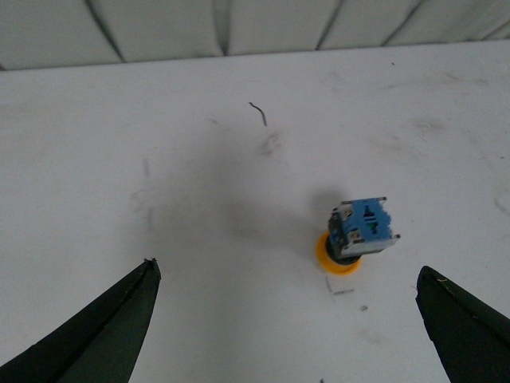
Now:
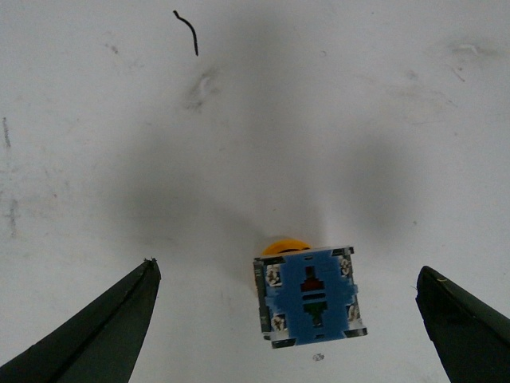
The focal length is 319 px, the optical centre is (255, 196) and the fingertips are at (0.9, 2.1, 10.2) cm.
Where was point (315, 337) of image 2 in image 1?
[374, 238]
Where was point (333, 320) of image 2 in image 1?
[382, 230]
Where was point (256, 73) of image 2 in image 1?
[303, 135]
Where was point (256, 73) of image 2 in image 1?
[303, 136]
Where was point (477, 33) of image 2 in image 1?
[429, 117]
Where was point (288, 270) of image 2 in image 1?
[356, 207]
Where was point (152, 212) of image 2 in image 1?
[243, 215]
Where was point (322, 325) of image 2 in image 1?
[376, 232]
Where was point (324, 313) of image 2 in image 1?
[377, 227]
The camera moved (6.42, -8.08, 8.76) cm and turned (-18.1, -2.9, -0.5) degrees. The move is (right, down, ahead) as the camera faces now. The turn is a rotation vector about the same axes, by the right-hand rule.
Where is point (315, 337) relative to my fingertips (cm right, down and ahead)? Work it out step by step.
Match in image 1: (374, 238)
Lens distortion: small
Corrected for the turn = (374, 238) rotated by (18.1, 2.9, 0.5) degrees = (394, 137)
Disparity in y = 137 - 337 = -200 px
Pixels from centre = 137 - 196 = -59 px
Depth = (focal length × move down - pixels from centre × move ahead) / disparity = (319 × (-8.08) - (-59) × 8.76) / (-200) = (-2577.52 - (-516.84)) / (-200) = -2060.68 / (-200) = 10.3 cm
Right of the camera = (x - centre x) × depth / focal length = (315 - 255) × 10.3 / 319 = 1.9 cm
Down from the camera = (y - centre y) × depth / focal length = (337 - 196) × 10.3 / 319 = 4.6 cm
From the fingertips = (right, down, depth) - fingertips = (1.9, 4.6, 10.3) - (0.9, 2.1, 10.2) = (1.0, 2.5, 0.1) cm
Between the fingers? no
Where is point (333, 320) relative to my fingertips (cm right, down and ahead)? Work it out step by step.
Match in image 1: (382, 230)
Lens distortion: small
Corrected for the turn = (382, 230) rotated by (18.1, 2.9, 0.5) degrees = (404, 129)
Disparity in y = 129 - 320 = -191 px
Pixels from centre = 129 - 196 = -67 px
Depth = (focal length × move down - pixels from centre × move ahead) / disparity = (319 × (-8.08) - (-67) × 8.76) / (-191) = (-2577.52 - (-586.92)) / (-191) = -1990.6 / (-191) = 10.4 cm
Right of the camera = (x - centre x) × depth / focal length = (333 - 255) × 10.4 / 319 = 2.5 cm
Down from the camera = (y - centre y) × depth / focal length = (320 - 196) × 10.4 / 319 = 4.0 cm
From the fingertips = (right, down, depth) - fingertips = (2.5, 4.0, 10.4) - (0.9, 2.1, 10.2) = (1.6, 1.9, 0.2) cm
Between the fingers? maybe
